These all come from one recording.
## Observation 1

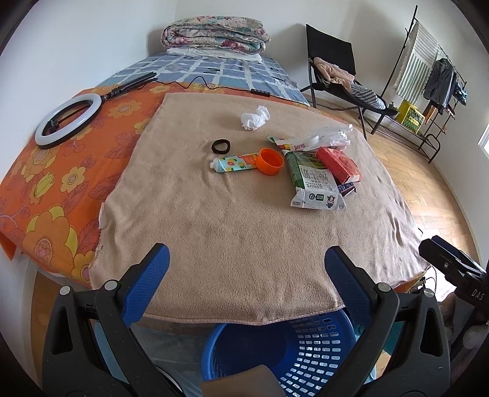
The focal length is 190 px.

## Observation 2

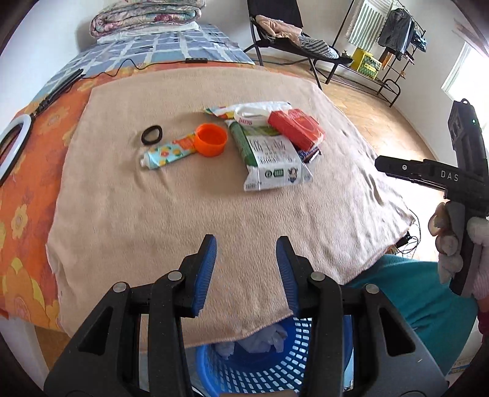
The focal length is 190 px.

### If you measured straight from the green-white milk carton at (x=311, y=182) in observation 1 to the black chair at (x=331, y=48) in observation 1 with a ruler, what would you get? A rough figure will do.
About 68 inches apart.

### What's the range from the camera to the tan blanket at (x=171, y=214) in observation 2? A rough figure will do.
That's 8 inches.

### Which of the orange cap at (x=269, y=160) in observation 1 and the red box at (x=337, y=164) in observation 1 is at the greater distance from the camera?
The orange cap is deeper.

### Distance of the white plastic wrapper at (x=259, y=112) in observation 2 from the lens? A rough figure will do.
Maybe 12 inches.

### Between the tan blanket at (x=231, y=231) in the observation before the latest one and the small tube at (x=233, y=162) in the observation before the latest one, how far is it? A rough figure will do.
Estimated: 5 inches.

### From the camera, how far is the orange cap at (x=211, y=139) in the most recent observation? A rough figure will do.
About 10 inches from the camera.

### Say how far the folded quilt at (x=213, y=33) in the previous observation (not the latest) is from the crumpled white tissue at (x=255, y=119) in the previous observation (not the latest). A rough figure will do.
42 inches or so.

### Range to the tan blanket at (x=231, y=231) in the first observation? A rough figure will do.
10 inches from the camera.

